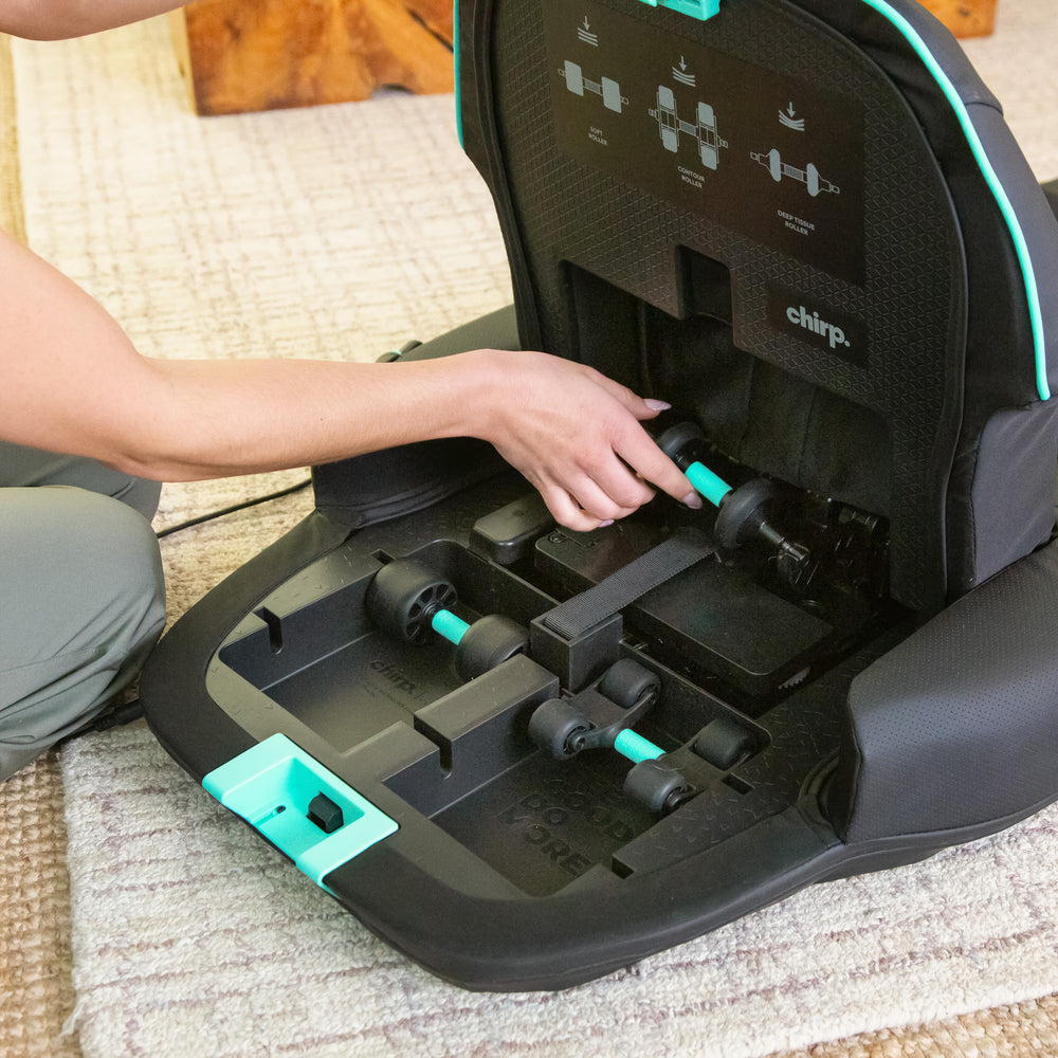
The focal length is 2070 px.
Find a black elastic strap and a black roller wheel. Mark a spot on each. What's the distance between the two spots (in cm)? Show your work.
Black elastic strap: at (626, 586), depth ≈ 121.7 cm
Black roller wheel: at (407, 598), depth ≈ 124.6 cm
Difference in the image plane ≈ 13.1 cm
Depth difference = 124.6 − 121.7 = 2.9 cm
Total distance = √(difference in the image plane² + depth difference²) = √(13.1² + 2.9²) = 13.4 cm
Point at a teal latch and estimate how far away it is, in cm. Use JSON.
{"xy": [299, 806], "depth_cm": 115.0}
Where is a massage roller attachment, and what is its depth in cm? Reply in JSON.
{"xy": [430, 607], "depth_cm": 126.1}
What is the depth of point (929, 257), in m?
1.034
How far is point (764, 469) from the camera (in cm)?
122.3
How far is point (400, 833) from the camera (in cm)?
110.1
